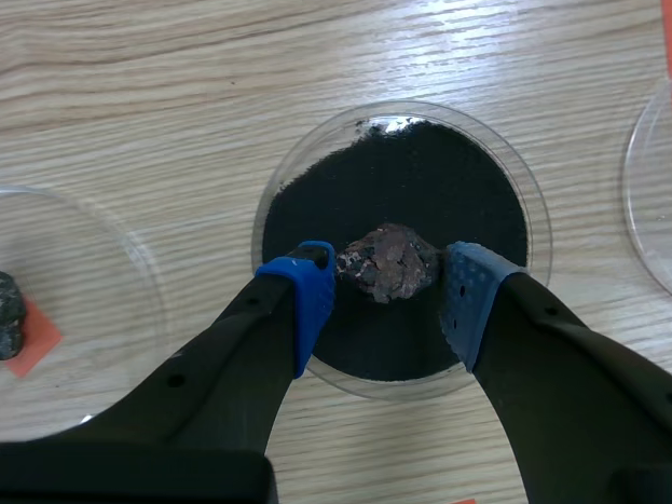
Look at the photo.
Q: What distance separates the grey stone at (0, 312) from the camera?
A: About 12.9 cm.
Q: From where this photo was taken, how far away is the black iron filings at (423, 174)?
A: It's 14.5 cm away.
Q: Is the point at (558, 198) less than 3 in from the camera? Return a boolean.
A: False
